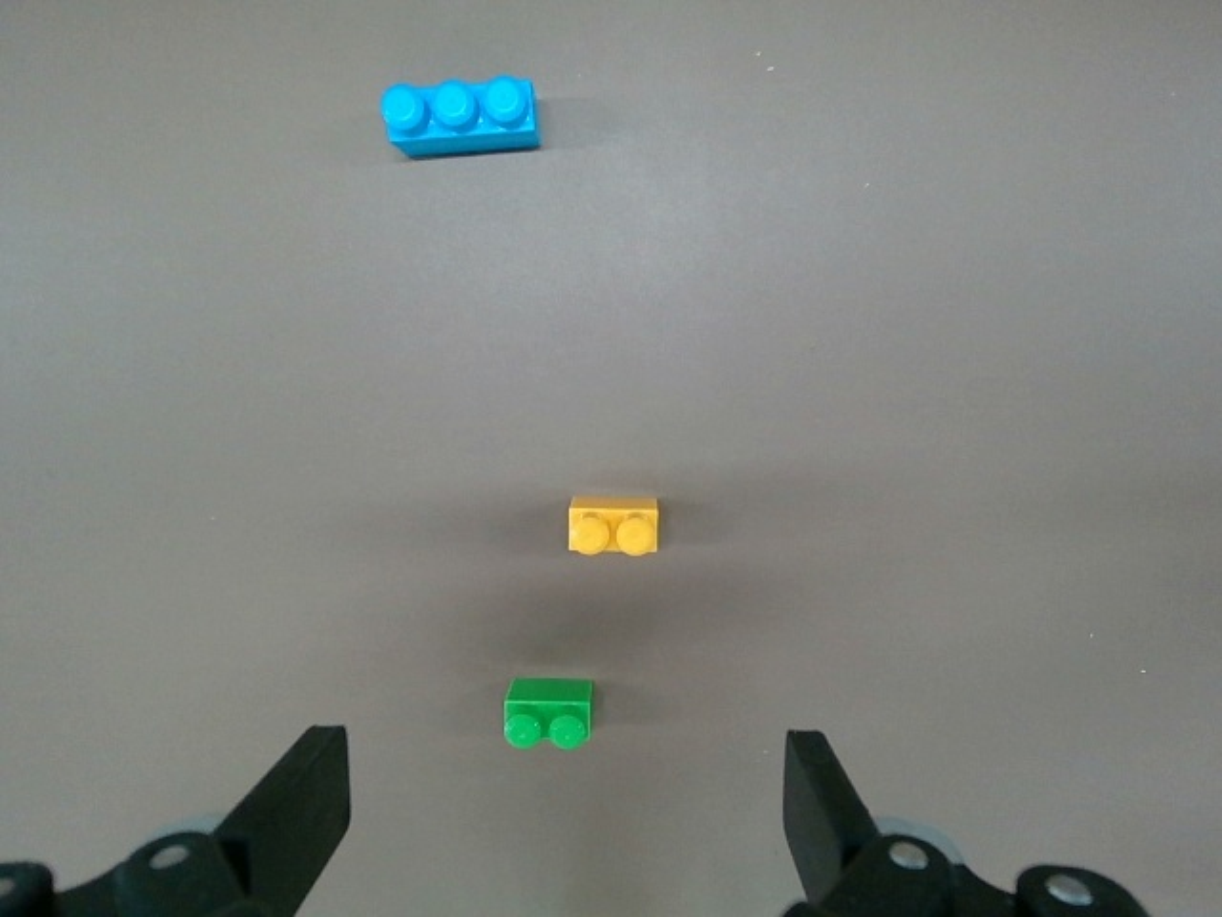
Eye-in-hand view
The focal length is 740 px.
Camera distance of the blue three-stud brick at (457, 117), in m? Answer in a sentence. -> The depth of the blue three-stud brick at (457, 117) is 0.456 metres.
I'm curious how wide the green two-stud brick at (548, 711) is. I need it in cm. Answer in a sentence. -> The true width of the green two-stud brick at (548, 711) is 6.3 centimetres.
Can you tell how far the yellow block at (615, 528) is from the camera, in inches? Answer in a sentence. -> Looking through the camera, the yellow block at (615, 528) is about 20.0 inches away.
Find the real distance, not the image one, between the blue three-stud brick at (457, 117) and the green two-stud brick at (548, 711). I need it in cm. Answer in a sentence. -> The green two-stud brick at (548, 711) lies at a distance from the blue three-stud brick at (457, 117) of about 40.4 centimetres.
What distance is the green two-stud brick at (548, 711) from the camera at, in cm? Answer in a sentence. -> In this image, the depth of the green two-stud brick at (548, 711) is roughly 53.4 centimetres.
